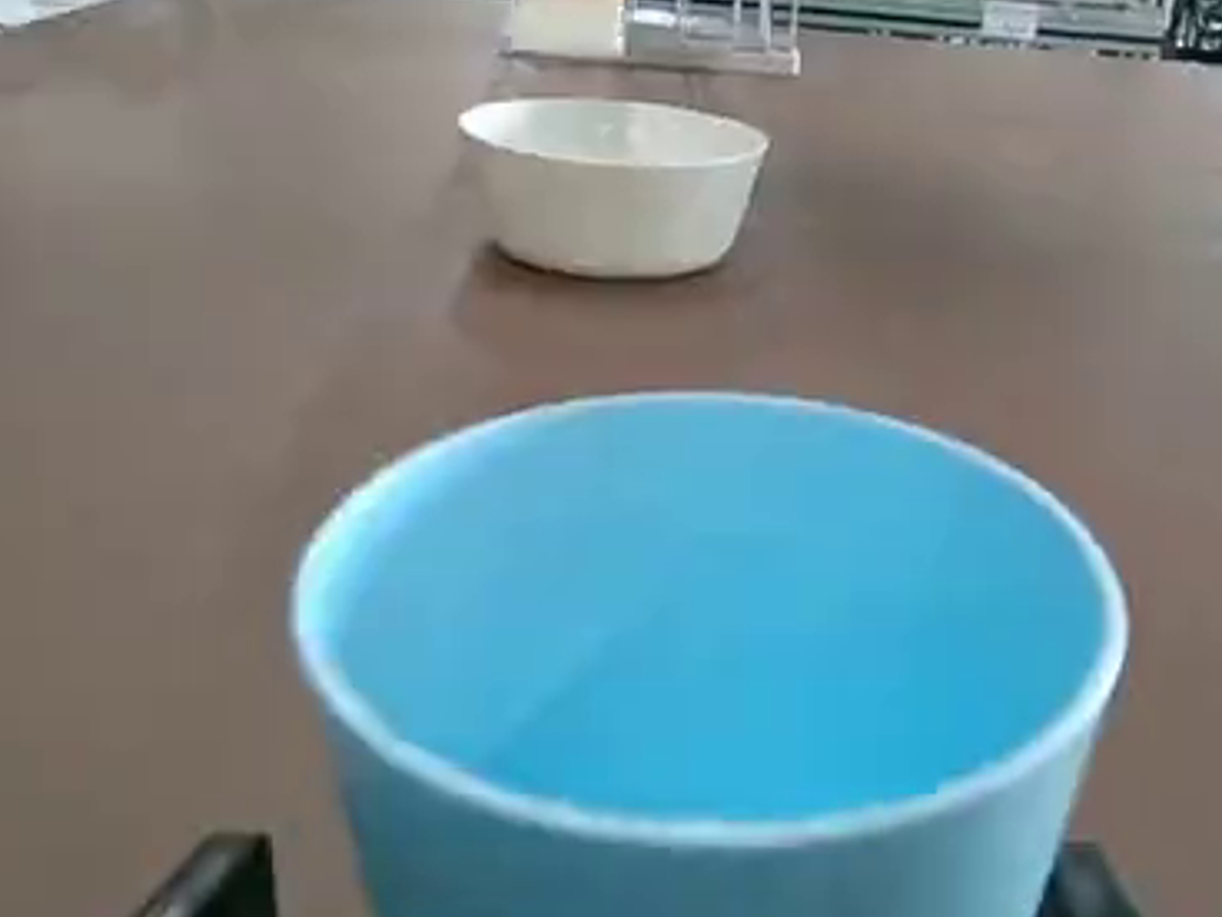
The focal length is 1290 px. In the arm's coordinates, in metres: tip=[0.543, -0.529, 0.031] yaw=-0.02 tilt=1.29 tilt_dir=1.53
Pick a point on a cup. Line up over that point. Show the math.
Cup: pixel (708, 752)
Where the gripper would land: (661, 858)
Gap right in the image ≈ 0.005 m
Gap up in the image ≈ 0.004 m
Image right, in the arm's axes = (cos(yaw), sin(yaw)) = (cos(-0.02), sin(-0.02)) = (1.000, -0.020)
Image up, in the arm's axes = (-sin(yaw), cos(yaw)) = (0.020, 1.000)
Move = gap right × image right + gap up × image up = 0.005 × (1.000, -0.020) + 0.004 × (0.020, 1.000) = (0.005, 0.004) m
Goal = tip + move = (0.543, -0.529) + (0.005, 0.004) = (0.548, -0.525) m
Length of the move = √(0.005² + 0.004²) = 0.006 m
Lined up before the move (within 0.02 m)? 0.006 < 0.02, so yes
